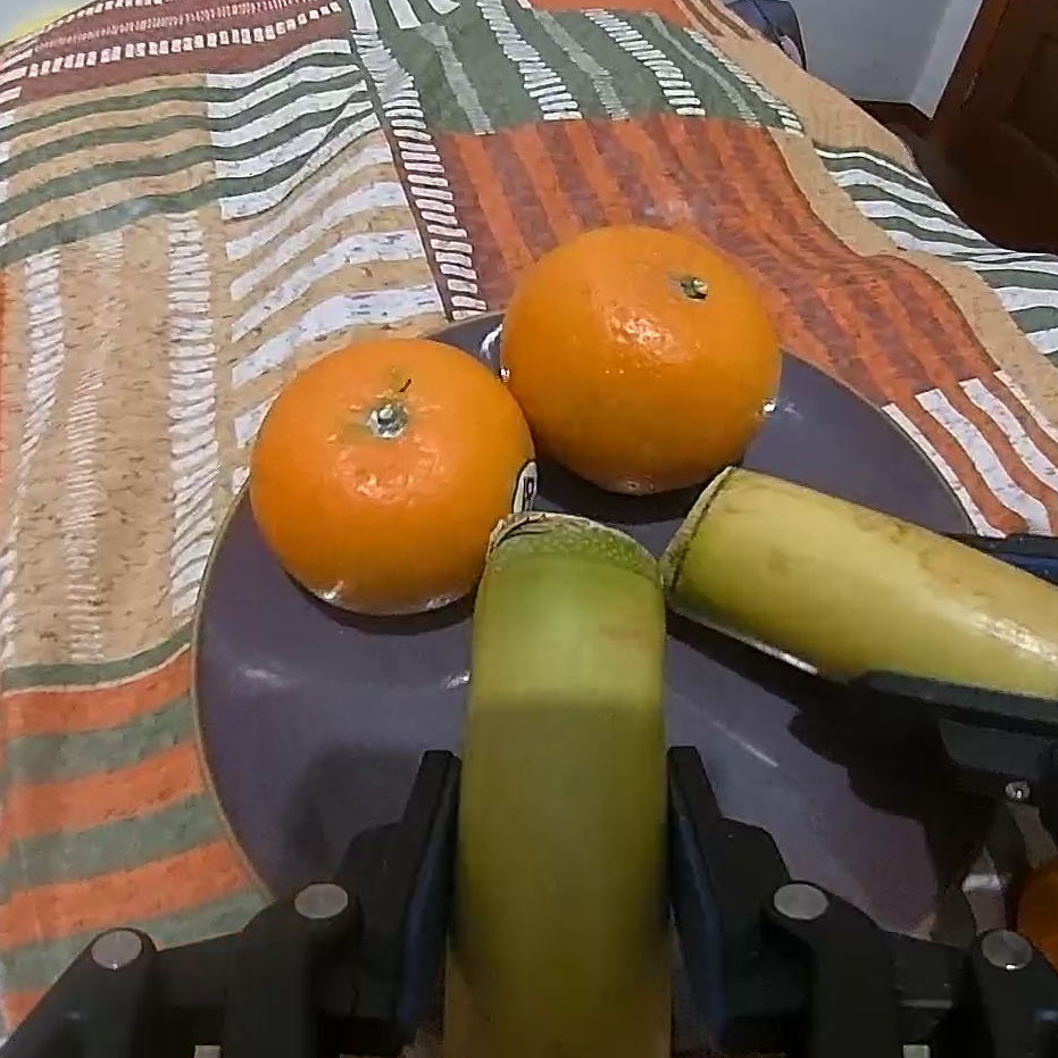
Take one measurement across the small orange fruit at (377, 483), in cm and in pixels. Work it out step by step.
True span ≈ 5.9 cm
Endpoints: (323, 598), (443, 346)
Apparent span = √((443 - 323)² + (598 - 346)²) = 279 px
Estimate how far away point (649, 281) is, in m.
0.140
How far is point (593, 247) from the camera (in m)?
0.144
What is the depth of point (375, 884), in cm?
8.2
